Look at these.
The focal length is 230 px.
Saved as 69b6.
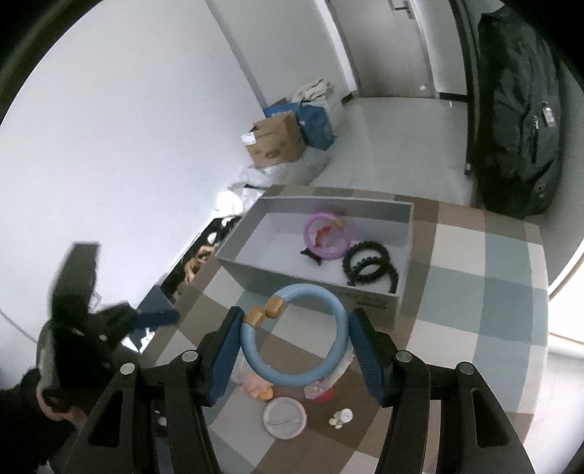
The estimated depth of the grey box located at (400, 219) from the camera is 20 cm.
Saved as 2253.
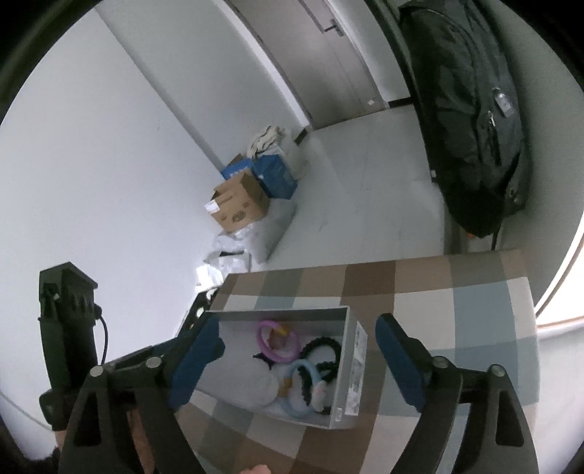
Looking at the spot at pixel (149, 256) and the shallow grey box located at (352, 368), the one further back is the spot at pixel (149, 256).
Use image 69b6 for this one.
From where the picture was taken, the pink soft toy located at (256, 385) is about 17 cm away.
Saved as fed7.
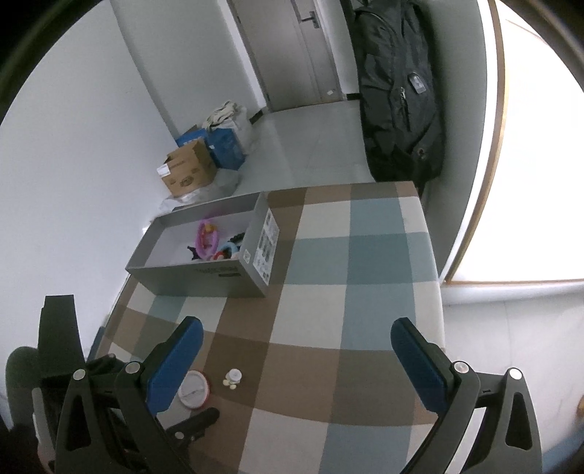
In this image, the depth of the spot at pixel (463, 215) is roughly 30 cm.
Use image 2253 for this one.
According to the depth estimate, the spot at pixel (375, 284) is 24 cm from the camera.
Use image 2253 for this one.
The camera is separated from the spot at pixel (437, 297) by 19 cm.
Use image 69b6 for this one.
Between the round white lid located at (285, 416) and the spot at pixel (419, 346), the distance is 13 cm.
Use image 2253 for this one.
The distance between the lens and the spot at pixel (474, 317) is 15 cm.
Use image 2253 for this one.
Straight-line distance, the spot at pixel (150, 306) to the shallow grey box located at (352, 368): 104 cm.
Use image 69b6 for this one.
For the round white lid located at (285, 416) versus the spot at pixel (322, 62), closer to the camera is the round white lid located at (285, 416).
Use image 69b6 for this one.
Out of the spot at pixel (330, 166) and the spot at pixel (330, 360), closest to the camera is the spot at pixel (330, 360).
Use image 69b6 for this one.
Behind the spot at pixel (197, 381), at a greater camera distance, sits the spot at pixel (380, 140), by 116 cm.
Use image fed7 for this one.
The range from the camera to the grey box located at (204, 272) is 20 cm.
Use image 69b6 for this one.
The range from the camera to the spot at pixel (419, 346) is 16 cm.
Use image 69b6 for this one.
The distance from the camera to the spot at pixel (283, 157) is 108 cm.
